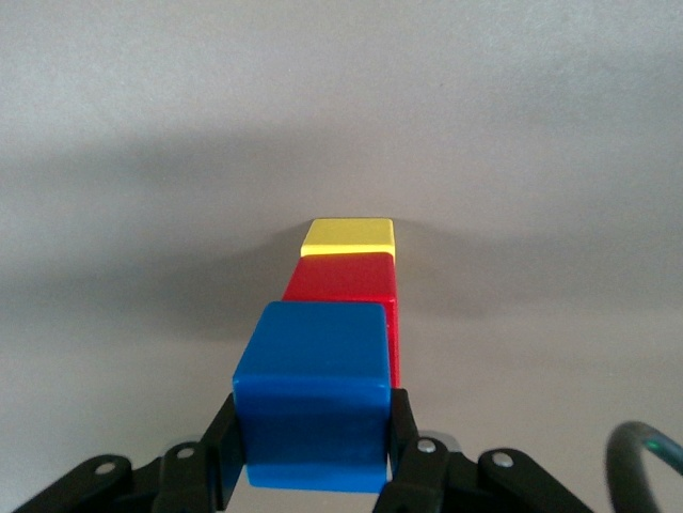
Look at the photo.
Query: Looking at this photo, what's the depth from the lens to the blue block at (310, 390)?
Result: about 129mm
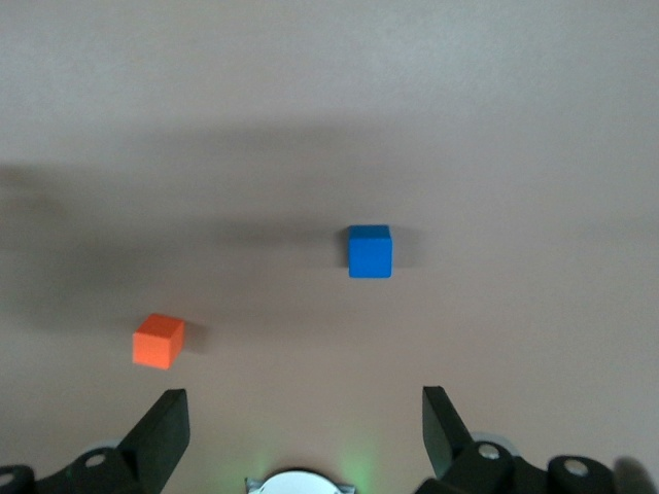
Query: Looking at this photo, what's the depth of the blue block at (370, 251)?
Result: about 456mm
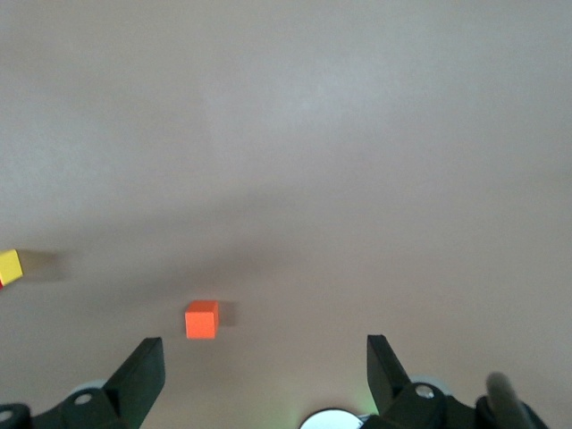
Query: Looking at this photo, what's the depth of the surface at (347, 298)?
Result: about 655mm
